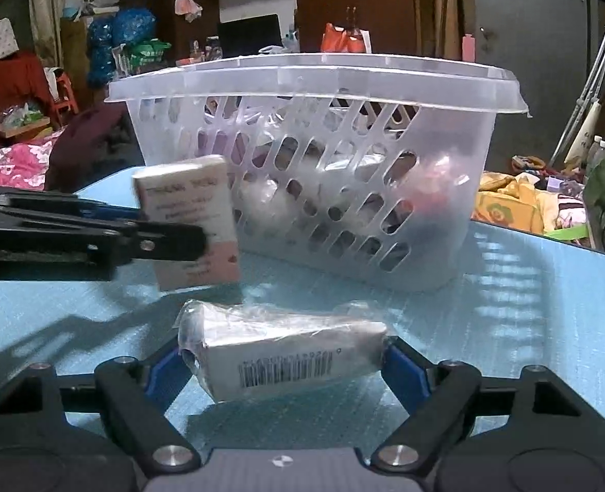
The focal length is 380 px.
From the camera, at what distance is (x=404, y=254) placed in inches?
8.37

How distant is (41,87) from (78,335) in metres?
3.34

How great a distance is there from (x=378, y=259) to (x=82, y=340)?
182 millimetres

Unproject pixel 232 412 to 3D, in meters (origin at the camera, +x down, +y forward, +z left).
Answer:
(0.072, 0.155, 0.030)

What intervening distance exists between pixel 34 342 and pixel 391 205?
0.23 metres

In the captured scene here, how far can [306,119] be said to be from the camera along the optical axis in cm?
19.1

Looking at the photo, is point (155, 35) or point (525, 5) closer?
point (525, 5)

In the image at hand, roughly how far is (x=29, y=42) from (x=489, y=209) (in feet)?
12.61

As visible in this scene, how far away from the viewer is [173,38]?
8.915 ft

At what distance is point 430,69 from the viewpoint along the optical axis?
296 mm

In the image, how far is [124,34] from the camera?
2.52 meters

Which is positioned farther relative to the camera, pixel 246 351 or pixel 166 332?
pixel 166 332

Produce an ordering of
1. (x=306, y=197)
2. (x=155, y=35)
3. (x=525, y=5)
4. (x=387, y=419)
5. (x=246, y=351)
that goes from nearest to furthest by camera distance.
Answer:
(x=246, y=351), (x=387, y=419), (x=306, y=197), (x=525, y=5), (x=155, y=35)

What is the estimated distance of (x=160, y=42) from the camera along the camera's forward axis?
106.10 inches

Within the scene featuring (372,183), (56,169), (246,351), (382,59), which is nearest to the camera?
(246,351)

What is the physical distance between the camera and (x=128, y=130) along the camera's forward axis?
3.465 ft

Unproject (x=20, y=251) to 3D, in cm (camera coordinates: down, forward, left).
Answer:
(0.2, 11.3, 10.3)

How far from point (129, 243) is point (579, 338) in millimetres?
245

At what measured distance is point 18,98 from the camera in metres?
2.24

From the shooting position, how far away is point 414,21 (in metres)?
1.88

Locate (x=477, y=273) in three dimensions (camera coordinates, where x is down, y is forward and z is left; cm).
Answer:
(1.8, 24.0, -11.8)

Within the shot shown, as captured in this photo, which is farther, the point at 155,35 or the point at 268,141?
the point at 155,35

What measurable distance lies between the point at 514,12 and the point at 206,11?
2460mm
